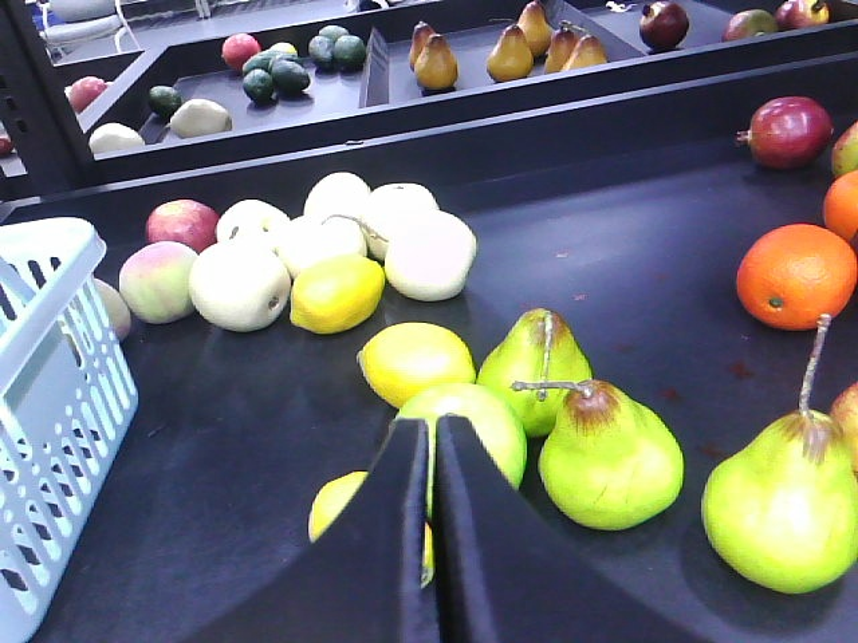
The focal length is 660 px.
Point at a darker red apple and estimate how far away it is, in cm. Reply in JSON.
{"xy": [662, 26], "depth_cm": 111.6}
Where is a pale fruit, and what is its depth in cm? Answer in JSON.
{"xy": [239, 281], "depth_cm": 57.3}
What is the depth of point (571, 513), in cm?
37.1
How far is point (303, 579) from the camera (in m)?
0.069
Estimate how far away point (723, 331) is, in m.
0.516
